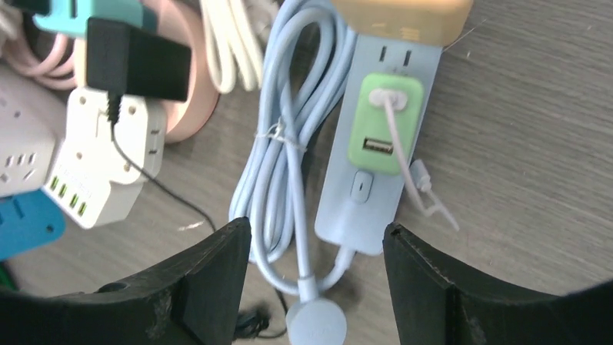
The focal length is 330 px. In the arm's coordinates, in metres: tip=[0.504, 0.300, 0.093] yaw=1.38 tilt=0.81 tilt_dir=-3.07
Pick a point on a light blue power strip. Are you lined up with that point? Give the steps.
Light blue power strip: pixel (66, 19)
Where the gripper would land if it went straight down: (337, 212)
Error right in the picture ≈ -0.127 m
Error up in the picture ≈ 0.102 m
Picture right, in the arm's axes = (cos(yaw), sin(yaw)) = (cos(1.38), sin(1.38)) = (0.190, 0.982)
Picture up, in the arm's axes = (-sin(yaw), cos(yaw)) = (-0.982, 0.190)
Move = error right × picture right + error up × picture up = -0.127 × (0.190, 0.982) + 0.102 × (-0.982, 0.190) = (-0.124, -0.105) m
Goal = tip + move = (0.504, 0.300) + (-0.124, -0.105) = (0.380, 0.195) m
Distance to move = √((-0.124)² + (-0.105)²) = 0.162 m
Lined up (within 0.02 m)? 0.162 ≥ 0.02, so no
